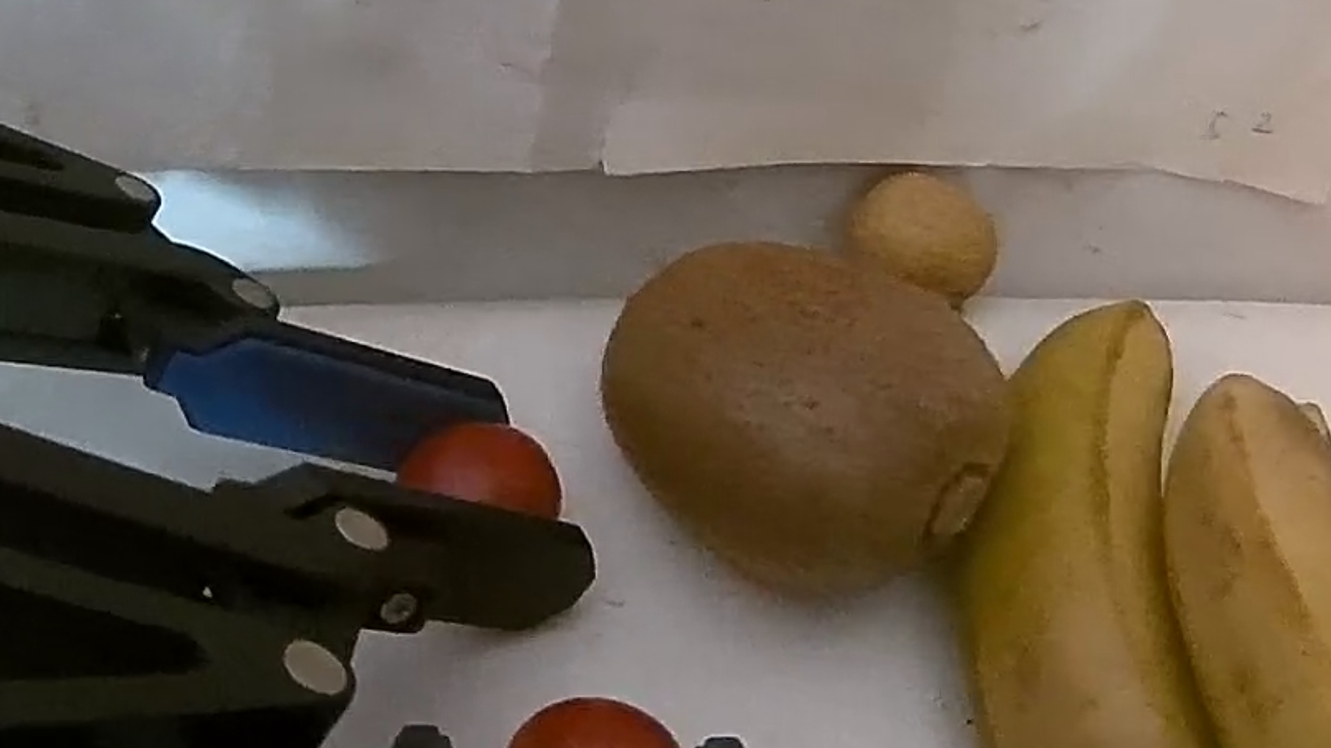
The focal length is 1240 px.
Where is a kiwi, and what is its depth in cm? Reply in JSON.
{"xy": [816, 415], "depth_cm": 17.4}
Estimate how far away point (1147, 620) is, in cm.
15.8
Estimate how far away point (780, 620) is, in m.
0.193
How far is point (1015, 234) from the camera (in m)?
0.242
